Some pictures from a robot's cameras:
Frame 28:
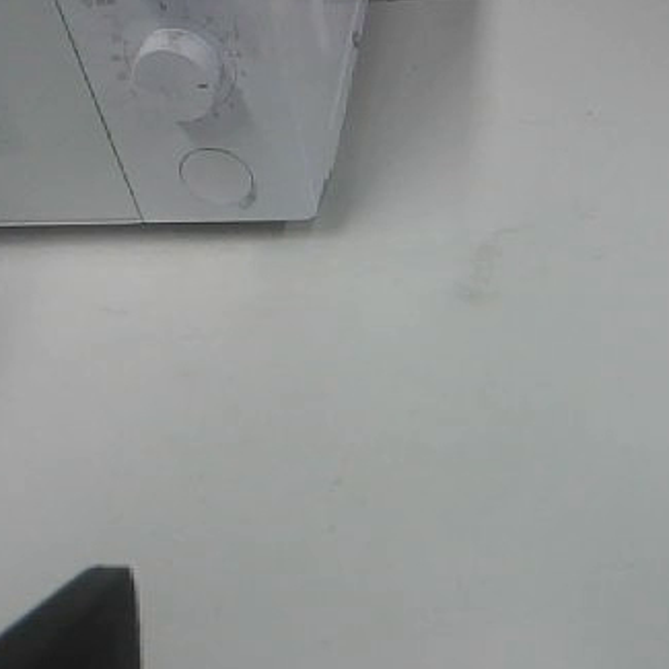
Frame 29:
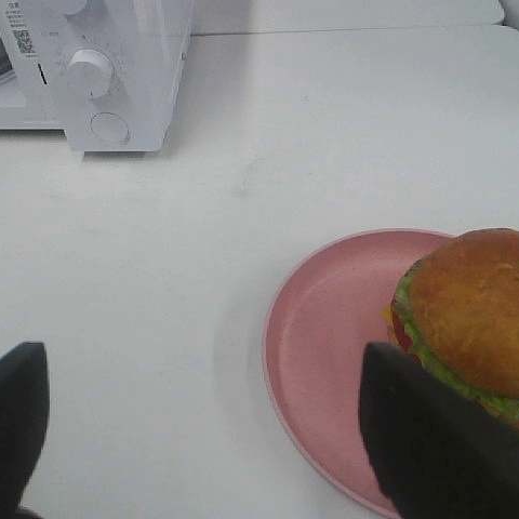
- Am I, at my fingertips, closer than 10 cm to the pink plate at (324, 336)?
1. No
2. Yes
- 1. No
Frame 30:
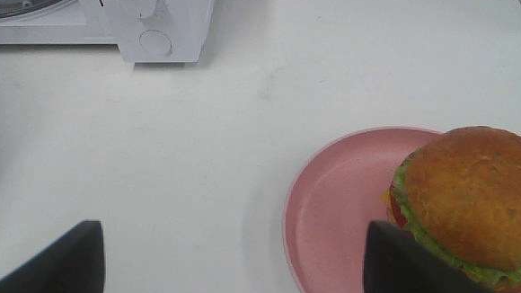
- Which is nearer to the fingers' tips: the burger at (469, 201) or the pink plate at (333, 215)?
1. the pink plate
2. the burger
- 2. the burger
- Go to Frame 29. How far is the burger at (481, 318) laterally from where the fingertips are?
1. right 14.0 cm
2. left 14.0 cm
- 1. right 14.0 cm
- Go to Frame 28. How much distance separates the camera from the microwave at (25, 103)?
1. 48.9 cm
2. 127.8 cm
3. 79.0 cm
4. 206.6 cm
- 1. 48.9 cm
